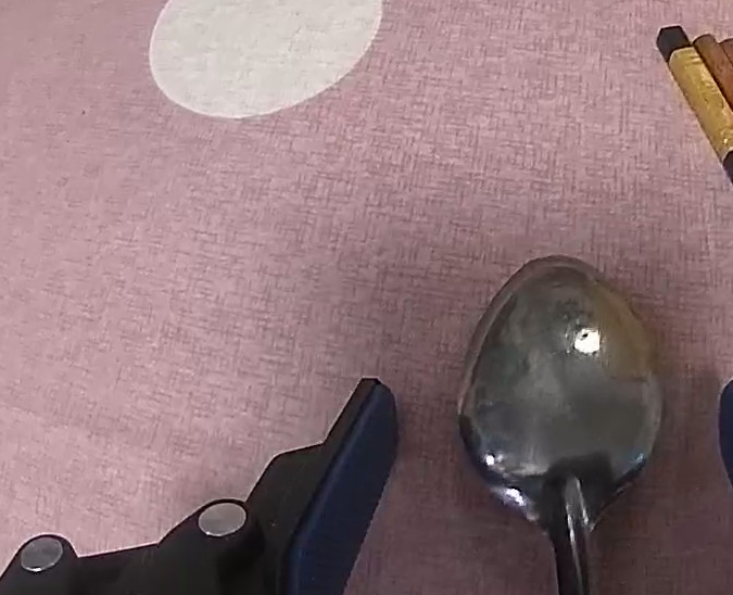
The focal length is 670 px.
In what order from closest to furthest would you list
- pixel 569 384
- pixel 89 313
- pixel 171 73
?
pixel 569 384, pixel 89 313, pixel 171 73

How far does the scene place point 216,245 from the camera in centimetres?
15.5

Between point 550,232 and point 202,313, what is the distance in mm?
80

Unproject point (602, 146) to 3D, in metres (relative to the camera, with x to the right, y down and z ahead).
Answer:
(0.055, -0.036, 0.147)

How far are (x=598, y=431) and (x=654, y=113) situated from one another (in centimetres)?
8.7

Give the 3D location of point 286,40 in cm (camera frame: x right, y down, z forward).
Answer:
(-2.5, -6.9, 17.5)

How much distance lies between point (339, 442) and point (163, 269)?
0.075 meters

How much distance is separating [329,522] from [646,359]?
0.062 m

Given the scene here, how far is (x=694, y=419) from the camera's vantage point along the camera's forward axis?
0.121 m

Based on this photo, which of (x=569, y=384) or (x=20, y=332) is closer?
(x=569, y=384)

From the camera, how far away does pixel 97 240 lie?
161 mm

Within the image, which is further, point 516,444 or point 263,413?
point 263,413

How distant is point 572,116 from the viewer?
0.152 m

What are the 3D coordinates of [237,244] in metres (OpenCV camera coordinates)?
(-0.030, -0.011, 0.154)

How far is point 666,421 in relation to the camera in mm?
122

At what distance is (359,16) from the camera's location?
0.174 metres

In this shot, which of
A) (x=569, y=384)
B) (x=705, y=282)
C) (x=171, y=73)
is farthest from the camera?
(x=171, y=73)

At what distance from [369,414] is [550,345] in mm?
33

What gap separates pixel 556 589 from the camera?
0.115 metres

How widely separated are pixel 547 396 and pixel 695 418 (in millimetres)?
38

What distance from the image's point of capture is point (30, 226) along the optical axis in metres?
0.167

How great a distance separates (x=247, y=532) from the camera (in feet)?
0.269

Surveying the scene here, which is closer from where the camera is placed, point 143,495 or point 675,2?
point 143,495
